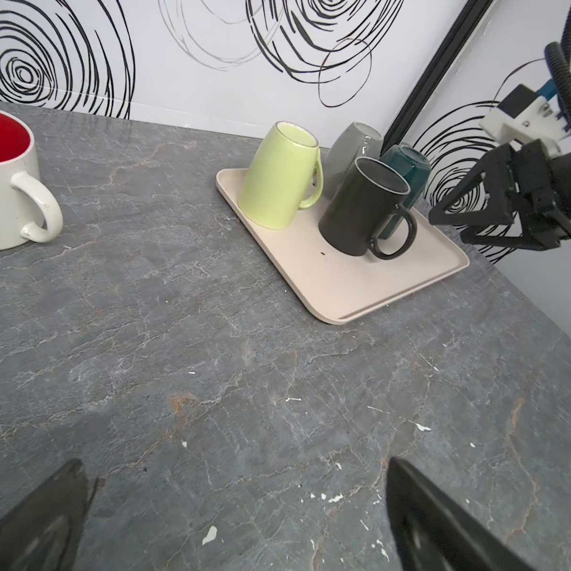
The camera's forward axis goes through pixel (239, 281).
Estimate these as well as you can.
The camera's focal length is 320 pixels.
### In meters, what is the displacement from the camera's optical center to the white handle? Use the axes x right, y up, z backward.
-0.164, 0.077, -0.245

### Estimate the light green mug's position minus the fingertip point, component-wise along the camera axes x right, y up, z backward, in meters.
0.057, 0.191, -0.278

